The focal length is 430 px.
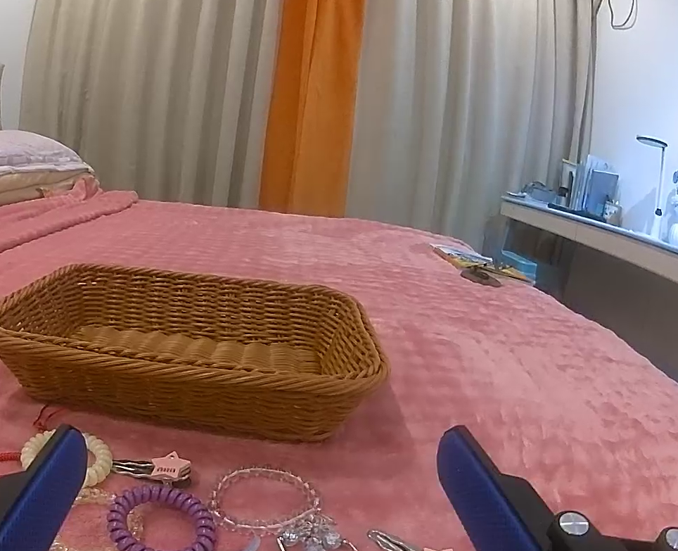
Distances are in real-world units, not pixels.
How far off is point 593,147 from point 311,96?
5.251ft

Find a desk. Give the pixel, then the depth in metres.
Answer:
[612, 244], 1.303 metres

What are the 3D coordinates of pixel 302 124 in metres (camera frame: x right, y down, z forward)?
(-0.157, -0.717, 1.977)

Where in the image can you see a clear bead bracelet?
(264, 497)

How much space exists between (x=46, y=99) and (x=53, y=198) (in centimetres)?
128.4

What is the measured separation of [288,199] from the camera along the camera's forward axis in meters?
2.088

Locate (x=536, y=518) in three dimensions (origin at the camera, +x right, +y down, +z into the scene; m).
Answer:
(0.041, 0.045, 0.069)

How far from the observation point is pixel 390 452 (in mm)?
275

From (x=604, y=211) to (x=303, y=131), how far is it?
1.575 m

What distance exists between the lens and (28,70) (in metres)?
1.750

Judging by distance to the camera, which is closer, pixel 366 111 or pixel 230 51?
pixel 230 51

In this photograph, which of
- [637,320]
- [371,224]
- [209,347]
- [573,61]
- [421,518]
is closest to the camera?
[421,518]

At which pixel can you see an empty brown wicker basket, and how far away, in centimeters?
(183, 343), 37.1 centimeters

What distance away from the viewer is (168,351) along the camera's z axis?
0.348 meters

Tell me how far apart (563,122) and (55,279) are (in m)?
2.559

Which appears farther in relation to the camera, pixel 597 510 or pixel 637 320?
pixel 637 320

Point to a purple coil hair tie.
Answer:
(160, 526)

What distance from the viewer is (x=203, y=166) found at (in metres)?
2.006

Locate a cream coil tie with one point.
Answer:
[100, 454]

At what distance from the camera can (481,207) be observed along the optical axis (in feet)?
7.217

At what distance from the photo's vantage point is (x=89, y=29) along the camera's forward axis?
1754mm

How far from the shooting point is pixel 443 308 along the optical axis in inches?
25.03
